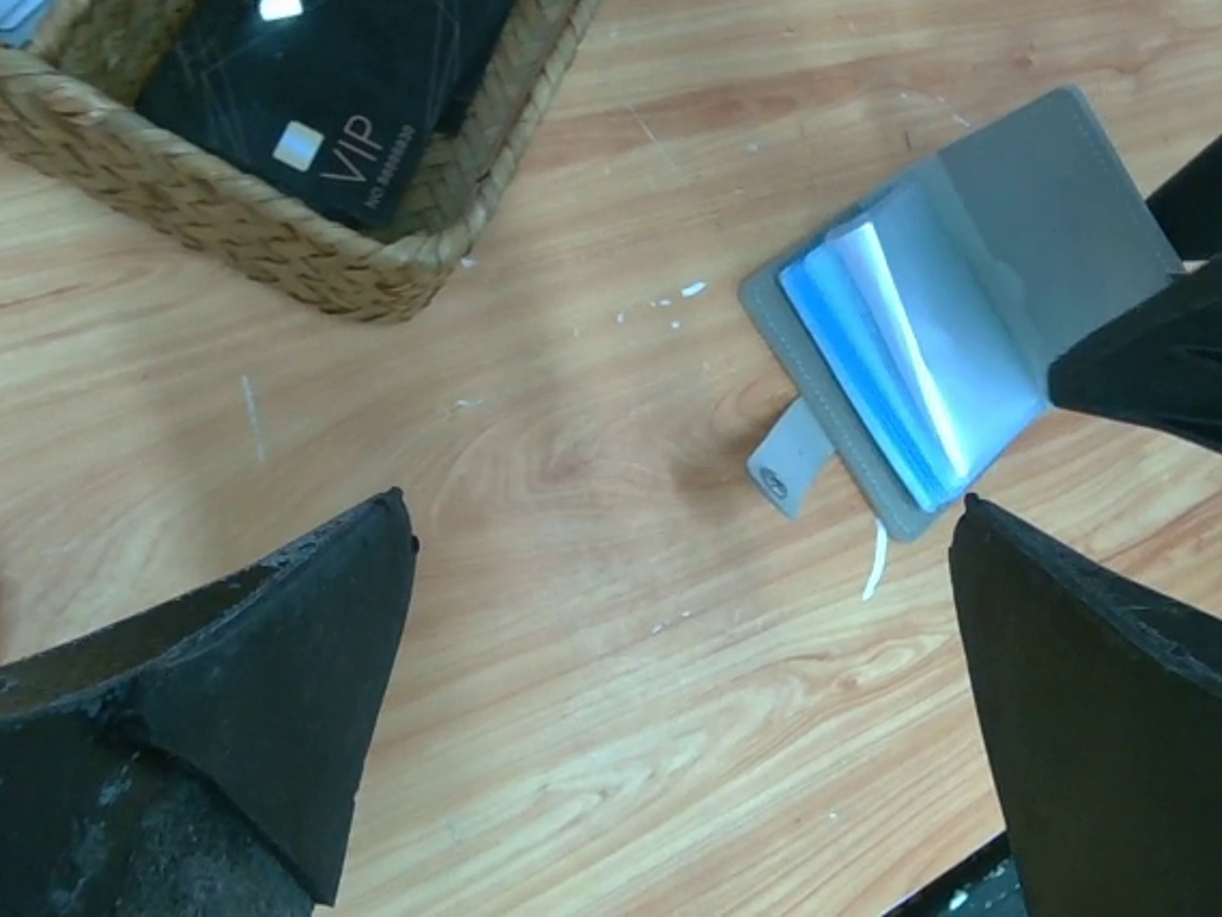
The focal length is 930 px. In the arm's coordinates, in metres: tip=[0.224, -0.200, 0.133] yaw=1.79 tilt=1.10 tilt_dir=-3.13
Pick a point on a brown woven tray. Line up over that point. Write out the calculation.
Brown woven tray: at (33, 100)
Where the gripper would land: (510, 536)
Error right in the picture ≈ -0.110 m
Error up in the picture ≈ 0.078 m
Picture right, in the arm's axes = (cos(yaw), sin(yaw)) = (cos(1.79), sin(1.79)) = (-0.217, 0.976)
Picture up, in the arm's axes = (-sin(yaw), cos(yaw)) = (-0.976, -0.217)
Move = error right × picture right + error up × picture up = -0.110 × (-0.217, 0.976) + 0.078 × (-0.976, -0.217) = (-0.052, -0.124) m
Target = tip + move = (0.224, -0.200) + (-0.052, -0.124) = (0.172, -0.324) m
Distance to move = √((-0.052)² + (-0.124)²) = 0.134 m
Already lined up (within 0.02 m)? 0.134 ≥ 0.02, so no
